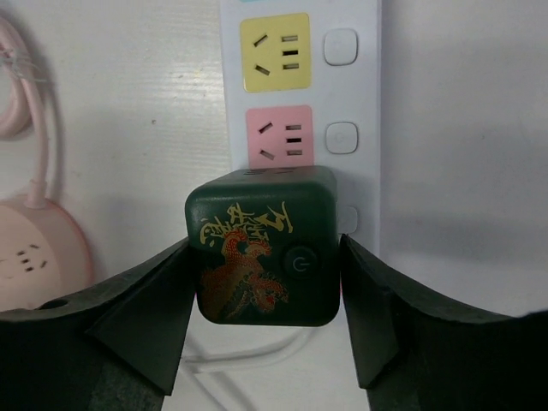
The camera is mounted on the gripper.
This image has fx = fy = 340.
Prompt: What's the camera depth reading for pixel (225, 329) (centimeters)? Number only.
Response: 24.2

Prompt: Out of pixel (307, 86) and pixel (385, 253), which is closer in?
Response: pixel (307, 86)

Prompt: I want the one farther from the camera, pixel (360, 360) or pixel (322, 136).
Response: pixel (322, 136)

